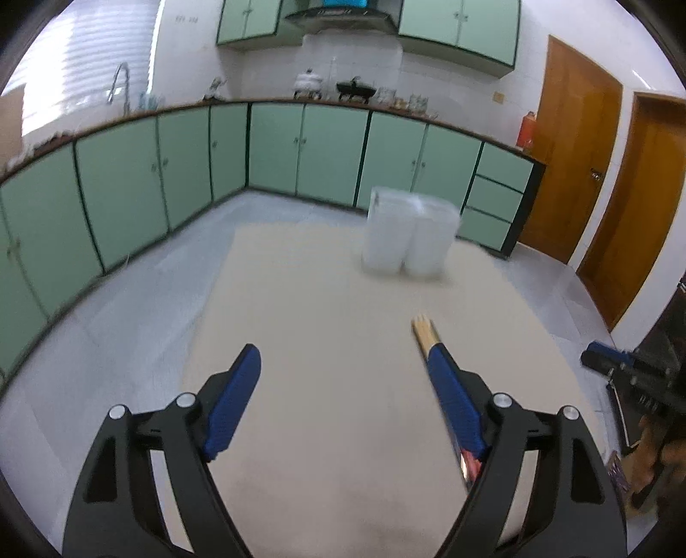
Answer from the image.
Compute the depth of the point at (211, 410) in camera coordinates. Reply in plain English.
Depth: 0.069m.
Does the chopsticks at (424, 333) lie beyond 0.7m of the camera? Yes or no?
no
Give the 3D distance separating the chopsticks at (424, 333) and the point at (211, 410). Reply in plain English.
Around 0.308m.
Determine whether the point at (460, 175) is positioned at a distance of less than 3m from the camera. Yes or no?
yes
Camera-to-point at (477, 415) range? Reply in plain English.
Looks like 0.068m.
